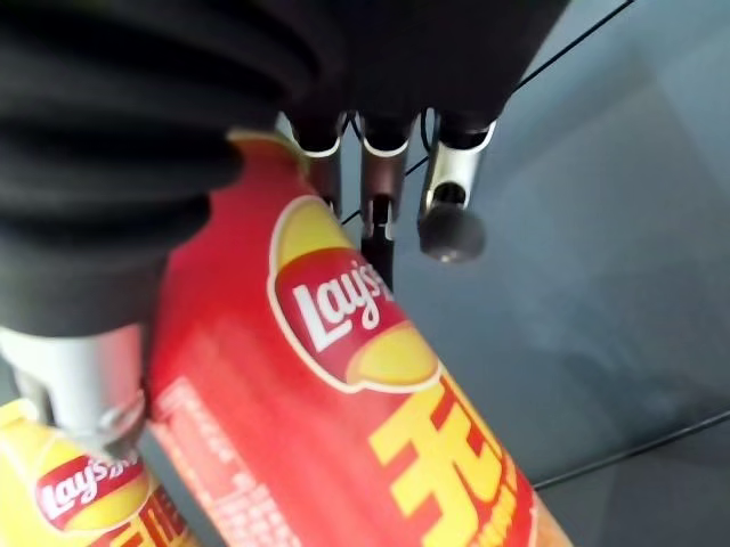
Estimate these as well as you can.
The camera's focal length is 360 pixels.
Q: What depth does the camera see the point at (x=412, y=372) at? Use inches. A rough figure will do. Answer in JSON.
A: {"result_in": 3}
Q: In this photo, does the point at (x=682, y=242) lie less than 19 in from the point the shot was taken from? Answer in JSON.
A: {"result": true}
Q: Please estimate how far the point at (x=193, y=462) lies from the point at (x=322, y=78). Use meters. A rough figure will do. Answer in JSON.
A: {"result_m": 0.08}
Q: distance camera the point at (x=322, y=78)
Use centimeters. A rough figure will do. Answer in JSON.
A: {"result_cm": 6}
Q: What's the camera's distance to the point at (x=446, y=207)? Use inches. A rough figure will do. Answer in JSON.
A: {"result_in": 4}
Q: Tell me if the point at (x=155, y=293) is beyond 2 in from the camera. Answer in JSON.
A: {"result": true}
